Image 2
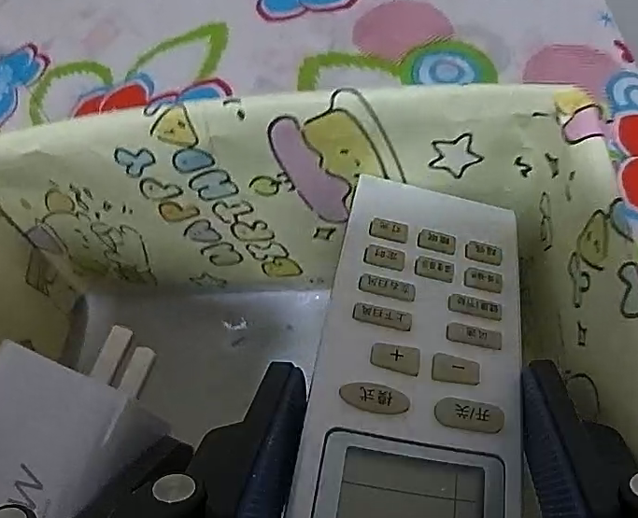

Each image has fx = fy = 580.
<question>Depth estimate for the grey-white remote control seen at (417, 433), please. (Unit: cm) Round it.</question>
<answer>10 cm.</answer>
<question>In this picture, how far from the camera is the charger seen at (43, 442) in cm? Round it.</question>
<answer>11 cm.</answer>
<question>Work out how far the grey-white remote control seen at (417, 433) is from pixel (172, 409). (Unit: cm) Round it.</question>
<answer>11 cm.</answer>
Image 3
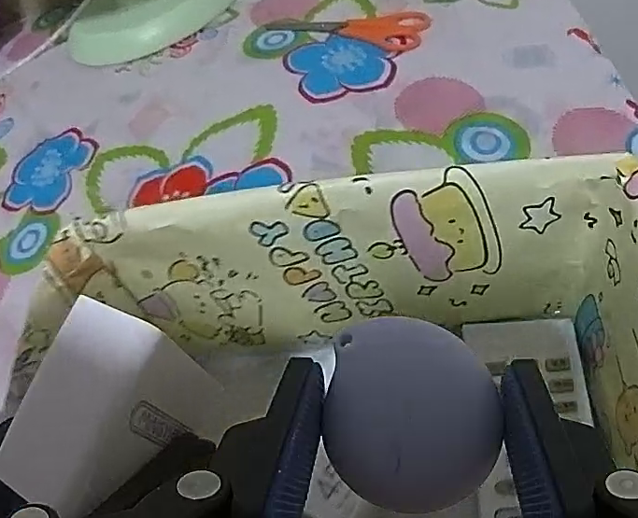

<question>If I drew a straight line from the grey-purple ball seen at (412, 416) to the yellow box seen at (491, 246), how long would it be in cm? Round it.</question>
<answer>9 cm.</answer>
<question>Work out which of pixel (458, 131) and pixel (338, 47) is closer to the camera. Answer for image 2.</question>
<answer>Pixel (458, 131).</answer>
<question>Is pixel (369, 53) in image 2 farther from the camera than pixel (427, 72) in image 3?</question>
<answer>Nope.</answer>
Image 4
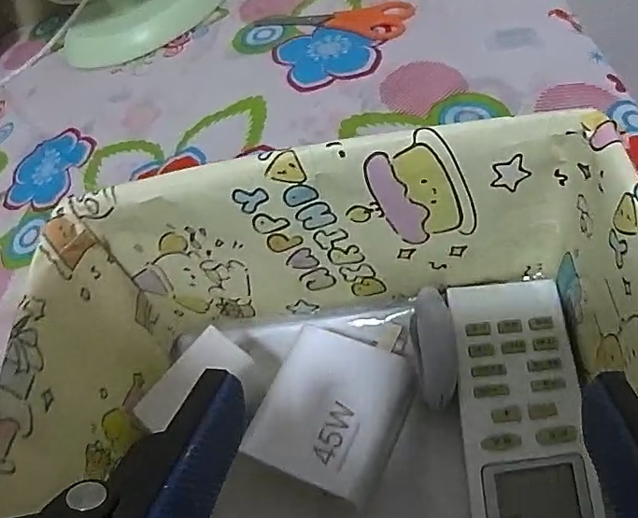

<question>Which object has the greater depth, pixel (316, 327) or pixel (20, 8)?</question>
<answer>Pixel (20, 8).</answer>
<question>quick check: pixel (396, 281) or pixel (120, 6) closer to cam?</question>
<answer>Pixel (396, 281).</answer>
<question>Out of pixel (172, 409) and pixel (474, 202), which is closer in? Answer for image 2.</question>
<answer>Pixel (474, 202).</answer>
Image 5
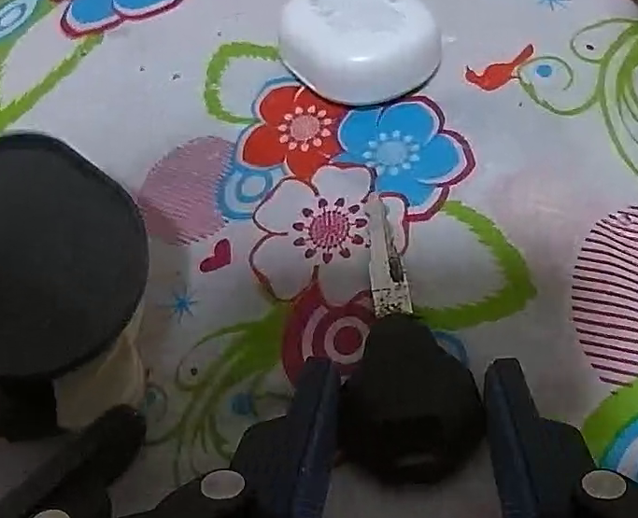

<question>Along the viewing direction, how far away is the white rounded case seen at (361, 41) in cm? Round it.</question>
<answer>16 cm.</answer>
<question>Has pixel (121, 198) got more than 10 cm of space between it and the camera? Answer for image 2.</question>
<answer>Yep.</answer>
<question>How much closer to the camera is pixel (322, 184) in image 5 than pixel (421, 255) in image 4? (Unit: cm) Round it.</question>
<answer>5 cm.</answer>
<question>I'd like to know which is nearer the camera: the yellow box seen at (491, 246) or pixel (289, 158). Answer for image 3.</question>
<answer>The yellow box seen at (491, 246).</answer>
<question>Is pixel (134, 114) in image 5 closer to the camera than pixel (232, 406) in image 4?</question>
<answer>Nope.</answer>
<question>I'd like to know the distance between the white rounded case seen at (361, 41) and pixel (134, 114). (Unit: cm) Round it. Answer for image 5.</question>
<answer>8 cm.</answer>
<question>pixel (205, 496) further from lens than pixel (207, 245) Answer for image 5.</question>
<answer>Nope.</answer>
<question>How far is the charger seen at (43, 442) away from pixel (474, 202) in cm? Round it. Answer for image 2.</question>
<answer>12 cm.</answer>
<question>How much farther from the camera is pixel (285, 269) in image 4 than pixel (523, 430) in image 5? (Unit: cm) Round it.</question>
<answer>12 cm.</answer>
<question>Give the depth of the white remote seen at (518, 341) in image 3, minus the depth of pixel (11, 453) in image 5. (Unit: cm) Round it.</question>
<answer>7 cm.</answer>
